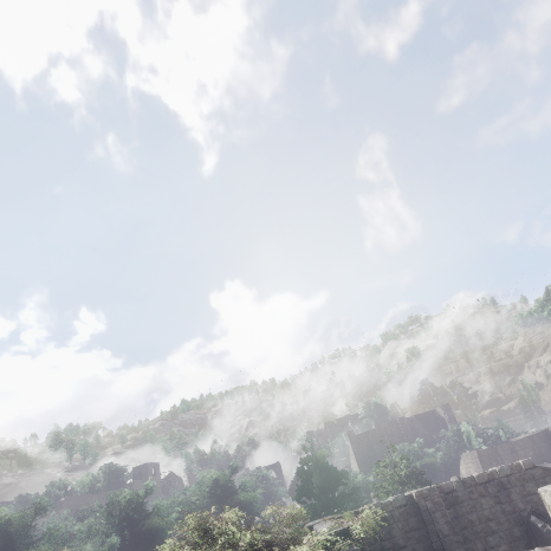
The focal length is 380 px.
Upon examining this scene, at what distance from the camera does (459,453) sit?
2096 inches

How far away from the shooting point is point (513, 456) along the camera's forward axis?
40.6 metres

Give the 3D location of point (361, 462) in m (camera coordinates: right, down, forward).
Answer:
(14.42, 31.80, 60.34)

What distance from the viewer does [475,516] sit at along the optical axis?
1556cm

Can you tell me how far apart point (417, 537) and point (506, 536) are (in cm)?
386

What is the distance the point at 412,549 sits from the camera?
14.9 meters

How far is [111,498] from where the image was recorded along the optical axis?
3827 centimetres

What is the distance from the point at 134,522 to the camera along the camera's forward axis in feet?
126

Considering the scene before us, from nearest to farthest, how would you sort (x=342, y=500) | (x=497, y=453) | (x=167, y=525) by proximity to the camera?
1. (x=342, y=500)
2. (x=167, y=525)
3. (x=497, y=453)

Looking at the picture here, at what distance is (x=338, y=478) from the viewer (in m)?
30.1

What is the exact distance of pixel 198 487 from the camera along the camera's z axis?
43.4 meters

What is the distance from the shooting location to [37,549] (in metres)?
29.3

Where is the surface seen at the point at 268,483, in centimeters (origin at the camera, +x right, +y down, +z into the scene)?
(-113, 4045, 6957)

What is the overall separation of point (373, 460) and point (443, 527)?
168ft

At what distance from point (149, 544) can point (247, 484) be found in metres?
12.1

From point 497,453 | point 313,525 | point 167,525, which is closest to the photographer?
point 313,525

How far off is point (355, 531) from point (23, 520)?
106ft

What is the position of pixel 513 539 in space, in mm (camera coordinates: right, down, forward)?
(10262, 11470, 15075)

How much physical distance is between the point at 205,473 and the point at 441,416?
48.3 meters

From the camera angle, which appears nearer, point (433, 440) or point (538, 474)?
point (538, 474)

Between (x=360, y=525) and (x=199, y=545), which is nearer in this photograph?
(x=199, y=545)

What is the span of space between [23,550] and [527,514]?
3579cm

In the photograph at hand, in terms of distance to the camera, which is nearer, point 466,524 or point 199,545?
point 199,545
